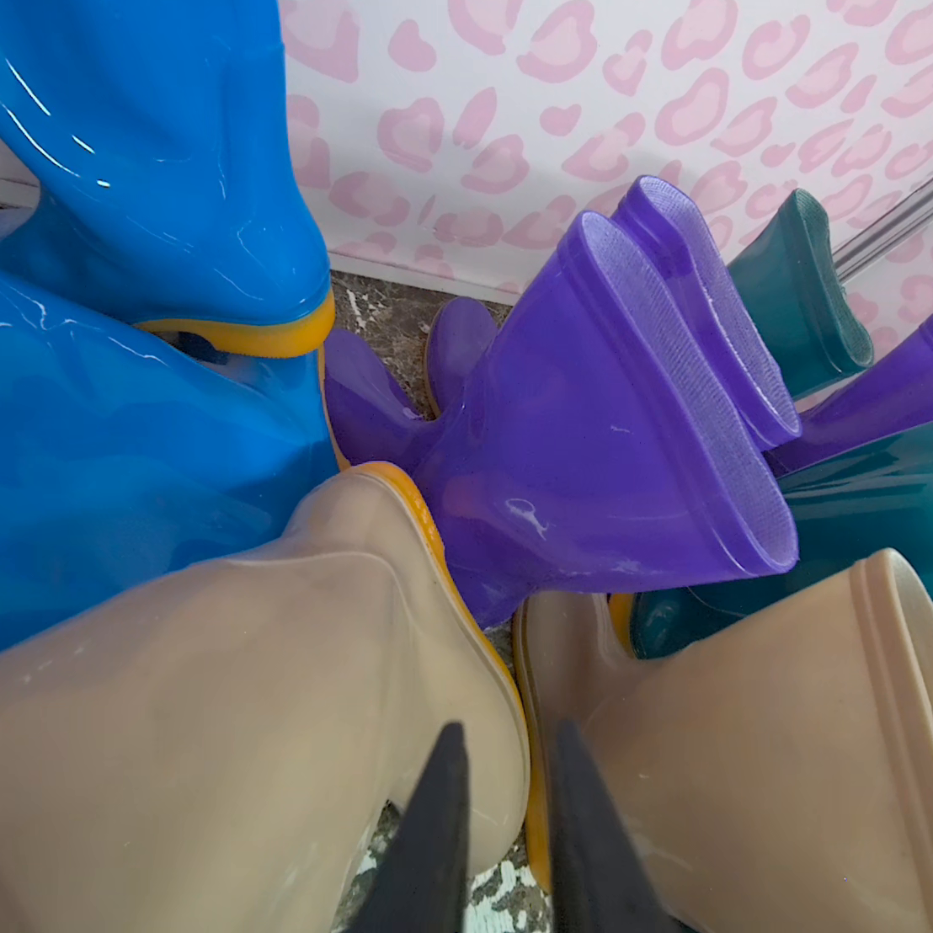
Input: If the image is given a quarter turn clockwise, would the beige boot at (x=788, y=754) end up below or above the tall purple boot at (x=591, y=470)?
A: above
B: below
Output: B
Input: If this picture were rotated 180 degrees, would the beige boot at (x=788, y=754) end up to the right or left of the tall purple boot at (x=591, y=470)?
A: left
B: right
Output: A
